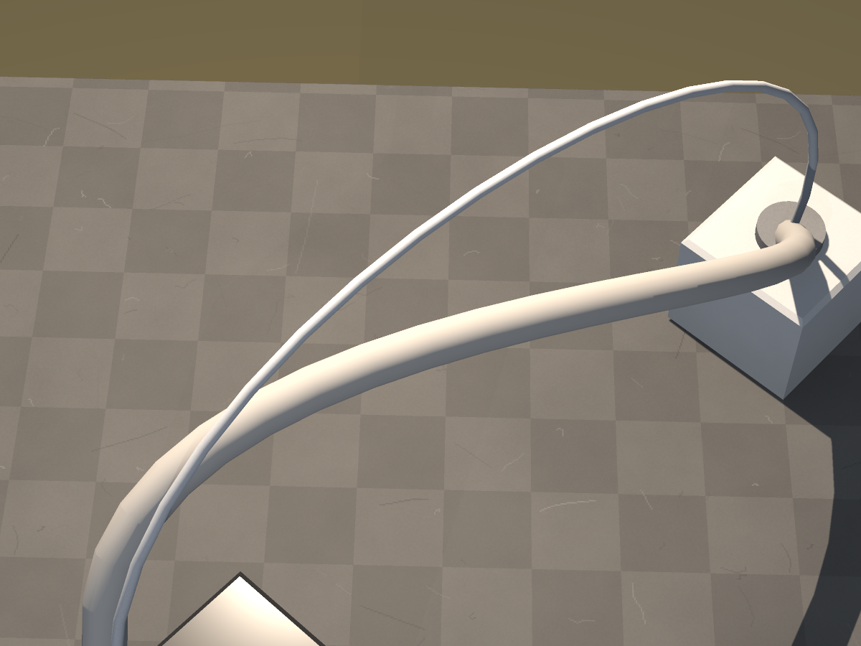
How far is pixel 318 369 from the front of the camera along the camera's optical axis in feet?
1.88

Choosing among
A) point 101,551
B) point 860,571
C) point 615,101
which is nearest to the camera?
point 101,551

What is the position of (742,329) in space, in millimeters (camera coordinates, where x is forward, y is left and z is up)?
(788, -119, -3)

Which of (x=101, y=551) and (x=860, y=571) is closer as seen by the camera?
(x=101, y=551)

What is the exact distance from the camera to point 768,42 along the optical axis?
2.09 m

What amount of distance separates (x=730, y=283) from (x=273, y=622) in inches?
7.06

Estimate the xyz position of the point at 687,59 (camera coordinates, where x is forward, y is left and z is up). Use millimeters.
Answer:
(2074, -258, 264)

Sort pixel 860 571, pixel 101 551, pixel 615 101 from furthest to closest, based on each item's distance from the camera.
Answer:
pixel 615 101 > pixel 860 571 > pixel 101 551

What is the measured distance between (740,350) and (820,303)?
0.05m

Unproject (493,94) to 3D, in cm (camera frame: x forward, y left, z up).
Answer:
(89.0, -2.7, 9.8)

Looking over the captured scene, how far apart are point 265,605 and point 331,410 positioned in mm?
176

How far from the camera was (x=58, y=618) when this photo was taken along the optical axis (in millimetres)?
743

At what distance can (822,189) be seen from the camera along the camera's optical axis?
79.4 cm

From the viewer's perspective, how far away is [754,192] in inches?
31.21

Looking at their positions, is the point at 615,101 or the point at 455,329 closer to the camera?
the point at 455,329

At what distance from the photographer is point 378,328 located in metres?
0.82

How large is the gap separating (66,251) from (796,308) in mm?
294

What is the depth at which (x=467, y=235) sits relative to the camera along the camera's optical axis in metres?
0.84

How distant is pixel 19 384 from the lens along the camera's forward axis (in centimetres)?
80.1

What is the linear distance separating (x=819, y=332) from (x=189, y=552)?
250 millimetres

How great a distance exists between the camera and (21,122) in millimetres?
878

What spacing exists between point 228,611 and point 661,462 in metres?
0.22
